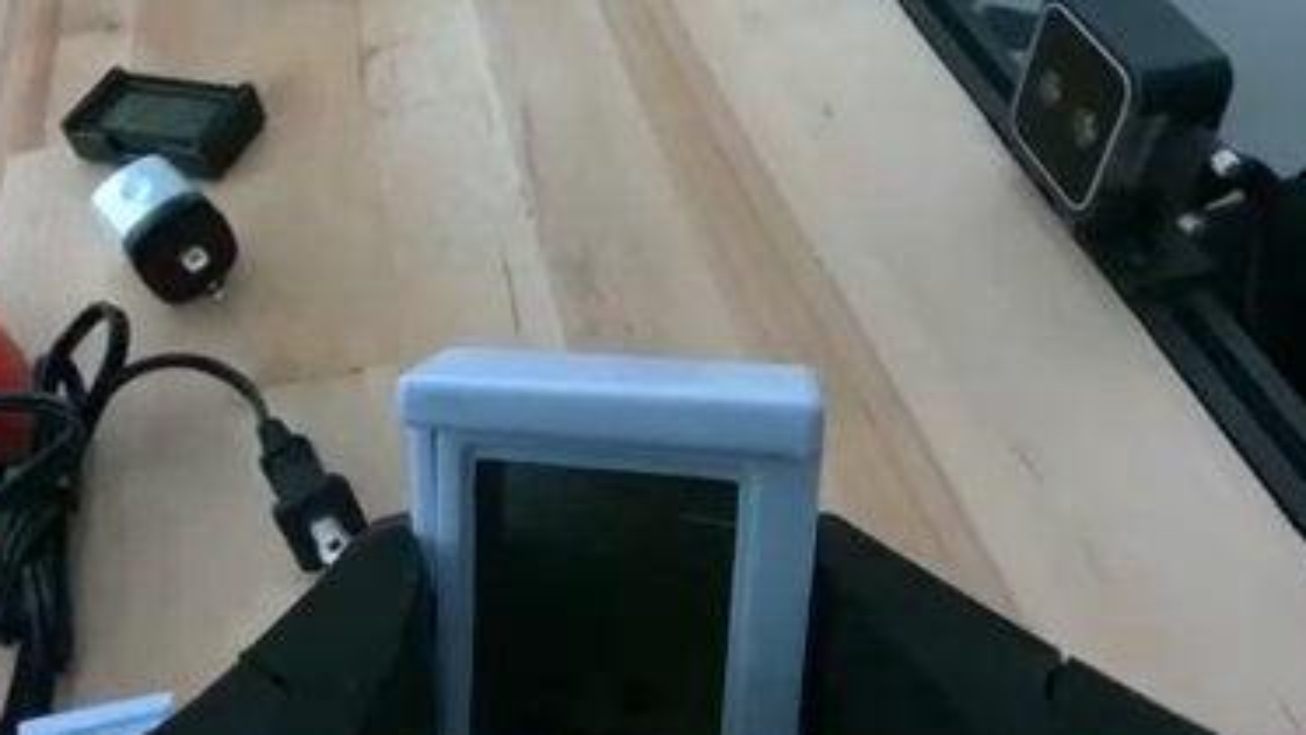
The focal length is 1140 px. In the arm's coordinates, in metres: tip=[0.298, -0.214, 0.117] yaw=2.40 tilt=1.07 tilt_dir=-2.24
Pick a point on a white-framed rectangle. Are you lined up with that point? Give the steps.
White-framed rectangle: at (523, 407)
Going straight down, the gripper lands at: (626, 558)
Offset right in the image ≈ -0.007 m
Offset up in the image ≈ -0.001 m
Image right, in the arm's axes = (cos(yaw), sin(yaw)) = (cos(2.40), sin(2.40)) = (-0.737, 0.675)
Image up, in the arm's axes = (-sin(yaw), cos(yaw)) = (-0.675, -0.737)
Move = offset right × image right + offset up × image up = -0.007 × (-0.737, 0.675) + (-0.001) × (-0.675, -0.737) = (0.006, -0.004) m
Target = tip + move = (0.298, -0.214) + (0.006, -0.004) = (0.304, -0.218) m
Distance to move = √(0.006² + (-0.004)²) = 0.007 m
Lined up (within 0.02 m)? 0.007 < 0.02, so yes
